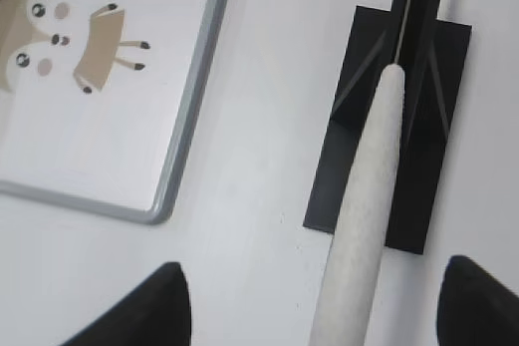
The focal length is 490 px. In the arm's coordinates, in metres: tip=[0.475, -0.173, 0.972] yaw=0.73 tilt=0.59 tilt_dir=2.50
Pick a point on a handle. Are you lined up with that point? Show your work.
Handle: at (342, 317)
Spot straight below the gripper: (330, 291)
Offset right in the picture ≈ 0.004 m
Offset up in the picture ≈ -0.009 m
Picture right, in the arm's axes = (cos(yaw), sin(yaw)) = (cos(0.73), sin(0.73)) = (0.745, 0.667)
Picture up, in the arm's axes = (-sin(yaw), cos(yaw)) = (-0.667, 0.745)
Move = offset right × picture right + offset up × picture up = 0.004 × (0.745, 0.667) + (-0.009) × (-0.667, 0.745) = (0.009, -0.004) m
Goal = tip + move = (0.475, -0.173) + (0.009, -0.004) = (0.484, -0.177) m
Distance to move = √(0.009² + (-0.004)²) = 0.010 m
Lined up (within 0.02 m)? 0.010 < 0.02, so yes
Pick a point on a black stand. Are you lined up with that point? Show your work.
Black stand: at (423, 145)
Spot straight below the gripper: (330, 291)
Offset right in the picture ≈ 0.050 m
Offset up in the picture ≈ 0.086 m
Picture right, in the arm's axes = (cos(yaw), sin(yaw)) = (cos(0.73), sin(0.73)) = (0.745, 0.667)
Picture up, in the arm's axes = (-sin(yaw), cos(yaw)) = (-0.667, 0.745)
Move = offset right × picture right + offset up × picture up = 0.050 × (0.745, 0.667) + 0.086 × (-0.667, 0.745) = (-0.020, 0.097) m
Goal = tip + move = (0.475, -0.173) + (-0.020, 0.097) = (0.455, -0.076) m
Distance to move = √((-0.020)² + 0.097²) = 0.099 m
Lined up (within 0.02 m)? 0.099 ≥ 0.02, so no
